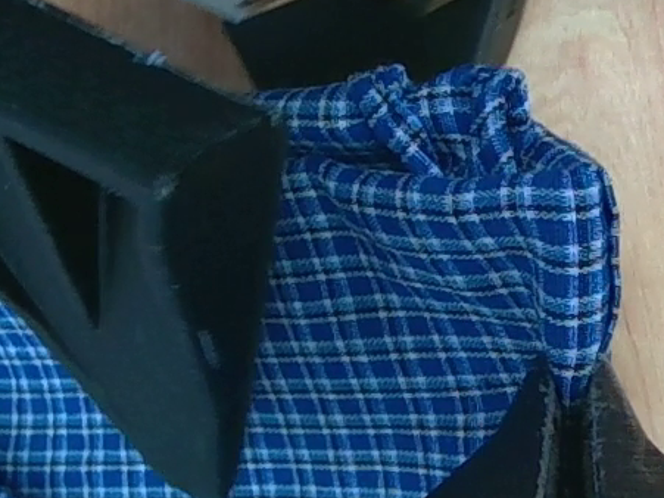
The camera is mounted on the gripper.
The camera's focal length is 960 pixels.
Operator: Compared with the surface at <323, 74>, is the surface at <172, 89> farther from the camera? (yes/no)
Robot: No.
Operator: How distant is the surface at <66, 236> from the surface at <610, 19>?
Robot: Estimated: 12.6 centimetres.
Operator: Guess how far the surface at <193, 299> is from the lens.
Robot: The depth is 12.8 centimetres.
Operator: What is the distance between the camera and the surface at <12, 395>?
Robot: About 24.7 centimetres.
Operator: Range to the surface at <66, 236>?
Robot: 14.0 centimetres or so.
